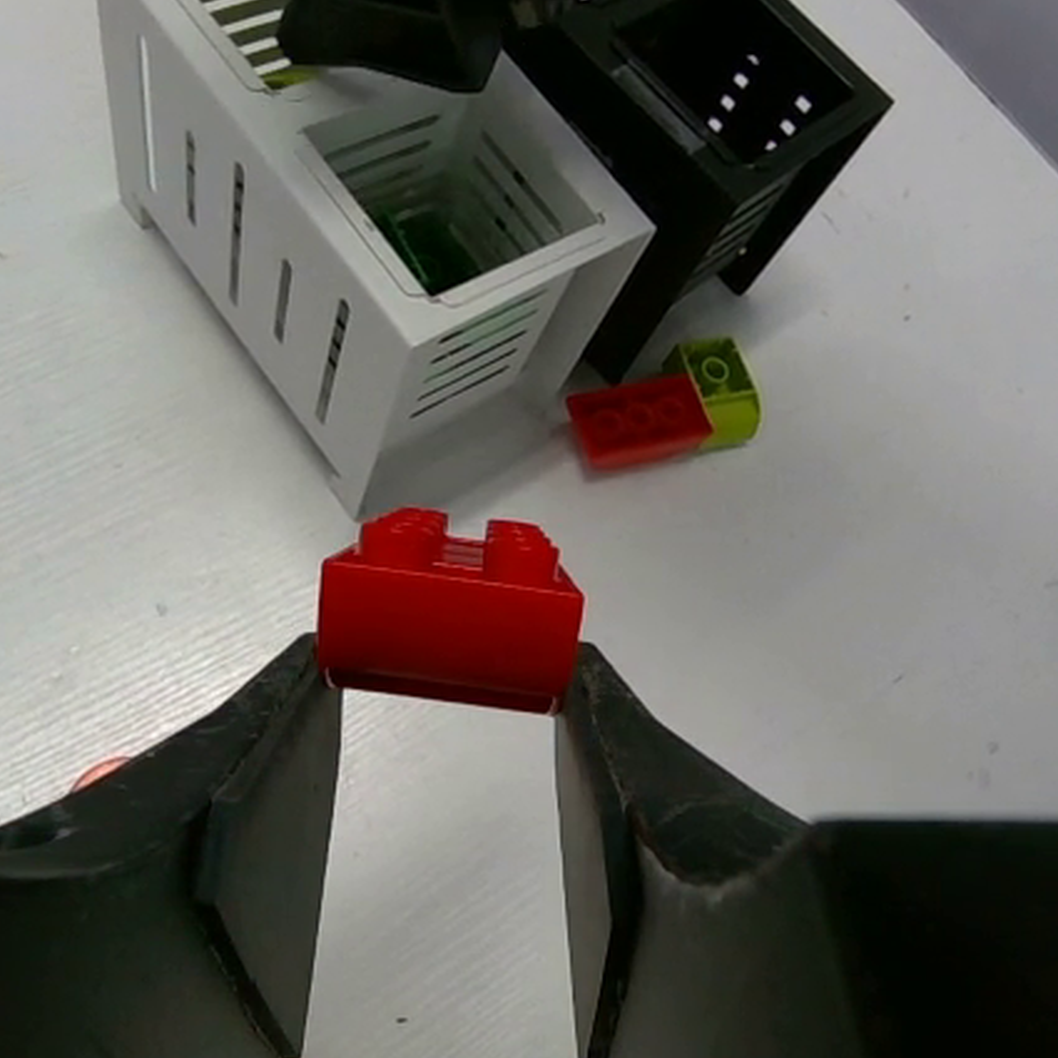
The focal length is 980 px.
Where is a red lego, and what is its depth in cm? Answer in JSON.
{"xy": [454, 603], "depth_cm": 11.7}
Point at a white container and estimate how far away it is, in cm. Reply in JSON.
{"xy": [354, 317], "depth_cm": 31.6}
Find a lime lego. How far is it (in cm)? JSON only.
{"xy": [720, 387], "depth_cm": 46.2}
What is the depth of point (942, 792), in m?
0.43
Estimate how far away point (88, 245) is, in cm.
42.9
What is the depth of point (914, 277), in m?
0.55
